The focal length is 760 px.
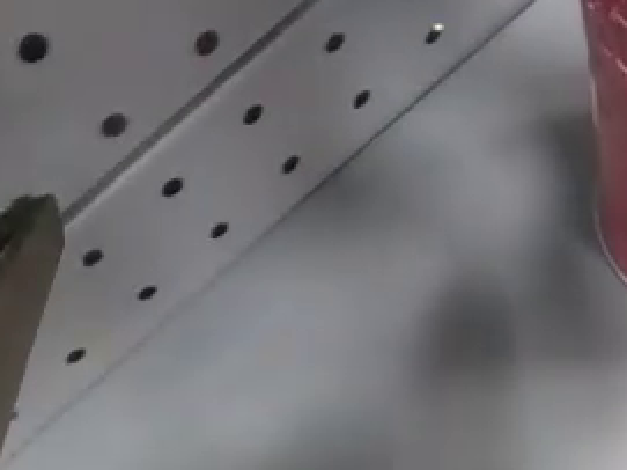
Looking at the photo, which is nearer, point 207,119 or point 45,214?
point 45,214

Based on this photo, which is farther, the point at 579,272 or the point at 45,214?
the point at 579,272

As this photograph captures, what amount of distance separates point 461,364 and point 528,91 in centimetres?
7.5

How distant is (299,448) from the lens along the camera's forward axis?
0.183 m

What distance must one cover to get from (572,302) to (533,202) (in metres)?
0.028

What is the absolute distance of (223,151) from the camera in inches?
7.45

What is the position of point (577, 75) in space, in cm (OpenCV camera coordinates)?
(6.8, -4.1, 19.9)

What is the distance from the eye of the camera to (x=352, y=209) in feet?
0.671

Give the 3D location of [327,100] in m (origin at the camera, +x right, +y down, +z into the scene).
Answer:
(0.003, -0.034, 0.195)

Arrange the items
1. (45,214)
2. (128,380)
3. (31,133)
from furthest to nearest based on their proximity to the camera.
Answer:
(128,380), (31,133), (45,214)

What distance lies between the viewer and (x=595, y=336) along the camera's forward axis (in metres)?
0.171

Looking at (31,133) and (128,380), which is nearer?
(31,133)

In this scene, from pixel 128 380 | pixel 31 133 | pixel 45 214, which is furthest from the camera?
pixel 128 380

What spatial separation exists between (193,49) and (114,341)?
85 mm

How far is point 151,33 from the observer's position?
158mm

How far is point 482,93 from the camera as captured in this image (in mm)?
204

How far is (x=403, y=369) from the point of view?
0.183m

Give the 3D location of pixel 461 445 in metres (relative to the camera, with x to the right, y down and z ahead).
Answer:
(0.034, 0.048, 0.171)

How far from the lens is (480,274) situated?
0.186 m

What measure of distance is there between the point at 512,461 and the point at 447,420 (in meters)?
0.017

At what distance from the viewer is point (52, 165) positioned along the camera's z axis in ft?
0.541

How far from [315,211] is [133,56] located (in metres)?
0.070

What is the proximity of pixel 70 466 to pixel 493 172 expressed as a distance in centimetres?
13.7
